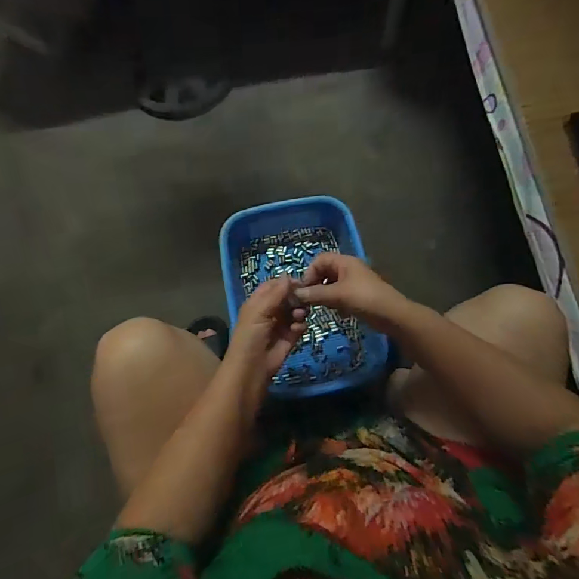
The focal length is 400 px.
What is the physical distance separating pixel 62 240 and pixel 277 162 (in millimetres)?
646

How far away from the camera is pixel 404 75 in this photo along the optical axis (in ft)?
3.304

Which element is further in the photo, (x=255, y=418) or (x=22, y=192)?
(x=22, y=192)

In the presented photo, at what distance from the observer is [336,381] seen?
60.0 centimetres

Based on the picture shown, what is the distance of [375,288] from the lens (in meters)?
0.433

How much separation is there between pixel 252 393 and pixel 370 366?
0.766 feet

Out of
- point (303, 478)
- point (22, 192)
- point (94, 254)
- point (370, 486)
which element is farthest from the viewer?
point (94, 254)

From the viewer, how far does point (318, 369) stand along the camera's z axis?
60.9 cm

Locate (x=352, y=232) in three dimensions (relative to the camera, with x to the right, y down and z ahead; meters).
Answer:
(0.096, -0.087, 0.604)

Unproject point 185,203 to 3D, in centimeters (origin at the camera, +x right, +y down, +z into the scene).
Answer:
(-30.4, -25.3, 116.7)

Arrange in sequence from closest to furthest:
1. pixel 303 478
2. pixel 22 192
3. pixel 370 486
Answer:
pixel 370 486
pixel 303 478
pixel 22 192

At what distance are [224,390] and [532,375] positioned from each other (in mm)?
331

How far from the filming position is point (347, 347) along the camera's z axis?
24.18 inches

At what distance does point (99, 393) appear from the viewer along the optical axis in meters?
0.429

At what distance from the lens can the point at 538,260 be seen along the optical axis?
1.833 feet

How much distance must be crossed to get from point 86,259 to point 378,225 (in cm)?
82.8

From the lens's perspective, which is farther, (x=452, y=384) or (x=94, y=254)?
(x=94, y=254)

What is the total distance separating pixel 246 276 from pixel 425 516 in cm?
43.2

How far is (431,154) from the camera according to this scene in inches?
39.70

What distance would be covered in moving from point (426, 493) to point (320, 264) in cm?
25.8

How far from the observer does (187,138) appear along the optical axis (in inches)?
43.72

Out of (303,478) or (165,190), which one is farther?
(165,190)

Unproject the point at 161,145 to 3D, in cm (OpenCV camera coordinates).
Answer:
(-35.4, -39.8, 109.8)
